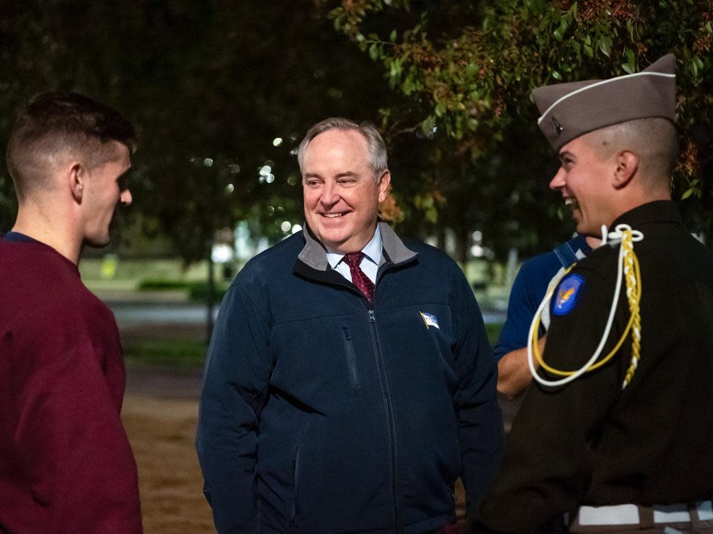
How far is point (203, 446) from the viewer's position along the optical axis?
3.51 m

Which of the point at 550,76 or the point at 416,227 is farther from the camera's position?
the point at 416,227

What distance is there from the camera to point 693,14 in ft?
17.2

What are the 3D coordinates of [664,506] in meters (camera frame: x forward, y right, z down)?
(2.41, 0.69, 0.54)

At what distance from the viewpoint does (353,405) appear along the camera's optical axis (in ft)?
11.3

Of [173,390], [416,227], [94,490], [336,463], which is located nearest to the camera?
[94,490]

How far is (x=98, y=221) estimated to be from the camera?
2.71 meters

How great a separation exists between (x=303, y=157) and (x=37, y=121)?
1.31 meters

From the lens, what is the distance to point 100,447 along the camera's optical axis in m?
2.41

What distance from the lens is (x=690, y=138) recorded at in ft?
17.7

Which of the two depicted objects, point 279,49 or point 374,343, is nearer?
point 374,343

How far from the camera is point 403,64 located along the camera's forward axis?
6.10 meters

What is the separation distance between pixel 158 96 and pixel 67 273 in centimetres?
1265

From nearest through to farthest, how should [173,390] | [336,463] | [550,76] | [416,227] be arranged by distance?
[336,463] → [550,76] → [173,390] → [416,227]

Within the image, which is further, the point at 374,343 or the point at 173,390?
the point at 173,390

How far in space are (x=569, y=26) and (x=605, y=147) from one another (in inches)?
109

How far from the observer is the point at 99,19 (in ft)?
44.3

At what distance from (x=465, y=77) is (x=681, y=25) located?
1.09m

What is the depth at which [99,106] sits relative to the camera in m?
2.74

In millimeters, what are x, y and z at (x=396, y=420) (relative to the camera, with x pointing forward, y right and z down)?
(3464, 130, 495)

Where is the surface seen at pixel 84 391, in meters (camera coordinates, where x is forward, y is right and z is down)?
(2.39, -0.61, 0.28)

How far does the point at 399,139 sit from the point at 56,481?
466 cm

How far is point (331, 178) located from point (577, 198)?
136 cm
